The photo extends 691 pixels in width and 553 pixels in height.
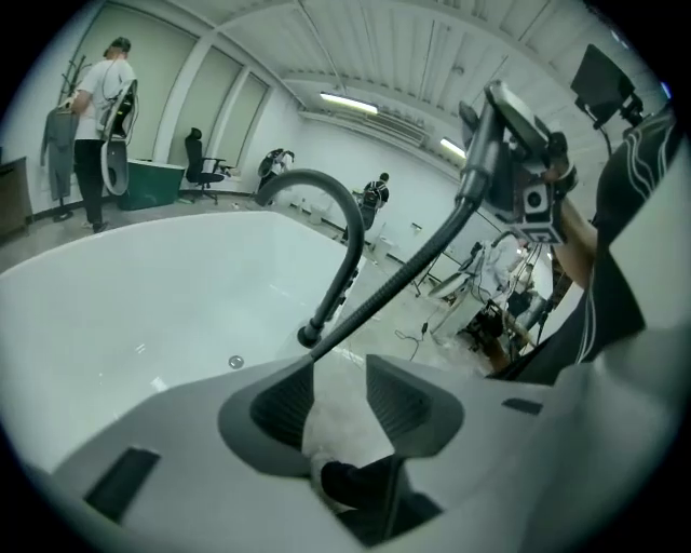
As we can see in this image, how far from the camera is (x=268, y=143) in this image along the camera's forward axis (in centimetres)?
282.6

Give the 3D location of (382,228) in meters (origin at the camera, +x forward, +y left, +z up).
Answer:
(3.879, -1.001, 1.214)

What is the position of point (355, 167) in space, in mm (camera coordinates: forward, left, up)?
(3456, -319, 2619)

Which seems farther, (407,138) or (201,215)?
(407,138)

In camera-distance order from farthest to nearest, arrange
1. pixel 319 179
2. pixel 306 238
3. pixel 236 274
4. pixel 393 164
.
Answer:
pixel 393 164 > pixel 306 238 > pixel 236 274 > pixel 319 179

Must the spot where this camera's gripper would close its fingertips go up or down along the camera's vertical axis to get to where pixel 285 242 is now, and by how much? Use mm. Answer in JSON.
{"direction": "up", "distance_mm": 280}

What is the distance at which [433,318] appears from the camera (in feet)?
7.05

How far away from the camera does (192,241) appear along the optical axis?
0.53m

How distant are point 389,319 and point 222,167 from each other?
3893 mm

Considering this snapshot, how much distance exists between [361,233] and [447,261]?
2998mm

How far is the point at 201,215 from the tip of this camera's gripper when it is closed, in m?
0.82

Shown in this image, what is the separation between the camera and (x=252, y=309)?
820mm

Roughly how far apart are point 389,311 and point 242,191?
3805 mm

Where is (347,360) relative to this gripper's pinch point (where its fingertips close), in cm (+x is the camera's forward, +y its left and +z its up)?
(88.5, -2.3, -49.1)

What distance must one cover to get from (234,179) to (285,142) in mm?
1646

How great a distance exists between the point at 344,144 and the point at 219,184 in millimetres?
2925

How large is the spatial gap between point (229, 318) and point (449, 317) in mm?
1988

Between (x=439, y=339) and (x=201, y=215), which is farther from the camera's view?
(x=439, y=339)

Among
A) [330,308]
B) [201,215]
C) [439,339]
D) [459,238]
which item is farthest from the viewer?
[459,238]

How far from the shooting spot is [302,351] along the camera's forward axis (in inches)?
11.09

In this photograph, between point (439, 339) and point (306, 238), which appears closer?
point (306, 238)

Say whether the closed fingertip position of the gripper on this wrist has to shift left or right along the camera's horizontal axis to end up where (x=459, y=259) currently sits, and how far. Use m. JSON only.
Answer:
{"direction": "right", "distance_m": 1.926}

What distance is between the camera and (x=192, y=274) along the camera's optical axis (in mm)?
556

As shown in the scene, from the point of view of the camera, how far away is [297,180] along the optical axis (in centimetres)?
21.1

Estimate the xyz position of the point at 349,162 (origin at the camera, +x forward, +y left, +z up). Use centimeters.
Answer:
(343.8, -16.5, 276.6)

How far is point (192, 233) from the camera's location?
1.707 ft

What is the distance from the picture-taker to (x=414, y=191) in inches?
132.37
